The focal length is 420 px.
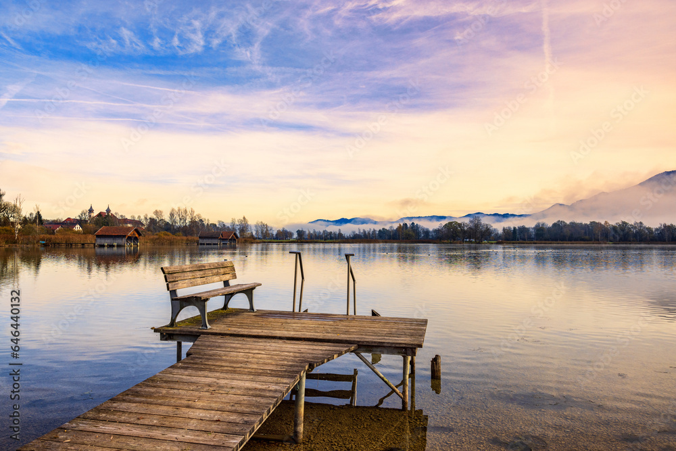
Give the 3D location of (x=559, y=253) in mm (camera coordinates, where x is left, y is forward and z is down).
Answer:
(-35672, 68375, 4575)

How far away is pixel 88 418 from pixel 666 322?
1785cm

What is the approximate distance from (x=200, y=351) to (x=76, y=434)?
283 cm

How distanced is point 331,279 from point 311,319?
768 inches

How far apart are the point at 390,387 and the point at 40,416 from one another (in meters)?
6.02

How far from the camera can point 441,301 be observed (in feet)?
65.9

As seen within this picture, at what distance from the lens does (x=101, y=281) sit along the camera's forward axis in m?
26.2

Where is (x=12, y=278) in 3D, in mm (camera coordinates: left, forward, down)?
(19931, 25984, 3270)

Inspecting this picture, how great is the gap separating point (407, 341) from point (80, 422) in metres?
5.07

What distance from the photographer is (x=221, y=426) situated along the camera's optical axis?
4598 millimetres

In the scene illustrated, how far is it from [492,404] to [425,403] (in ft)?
3.93

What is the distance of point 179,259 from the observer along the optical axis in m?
46.1

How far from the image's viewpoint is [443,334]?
13.4 metres

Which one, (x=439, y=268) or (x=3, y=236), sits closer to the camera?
(x=439, y=268)

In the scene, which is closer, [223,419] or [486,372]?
[223,419]

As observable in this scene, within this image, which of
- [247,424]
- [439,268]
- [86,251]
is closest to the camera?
[247,424]

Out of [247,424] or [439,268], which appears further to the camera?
[439,268]

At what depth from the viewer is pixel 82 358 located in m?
10.3

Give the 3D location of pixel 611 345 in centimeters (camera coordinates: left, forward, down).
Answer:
(-781, 1212, 344)

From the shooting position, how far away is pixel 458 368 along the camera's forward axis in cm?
997

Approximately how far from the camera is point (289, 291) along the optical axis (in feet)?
75.7

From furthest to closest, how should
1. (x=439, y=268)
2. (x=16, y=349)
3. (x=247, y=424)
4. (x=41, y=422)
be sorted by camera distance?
1. (x=439, y=268)
2. (x=16, y=349)
3. (x=41, y=422)
4. (x=247, y=424)

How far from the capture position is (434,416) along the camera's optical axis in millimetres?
7367
